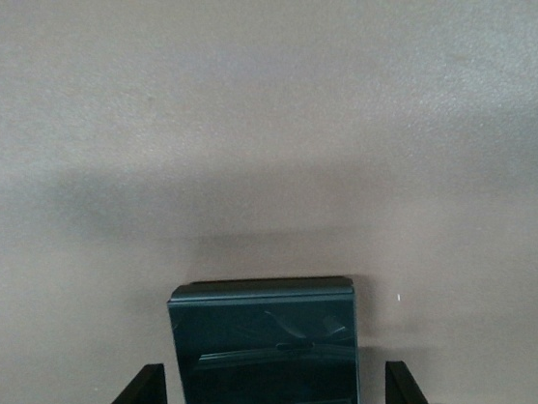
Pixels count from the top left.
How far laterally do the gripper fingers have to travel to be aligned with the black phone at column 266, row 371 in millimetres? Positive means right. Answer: -3
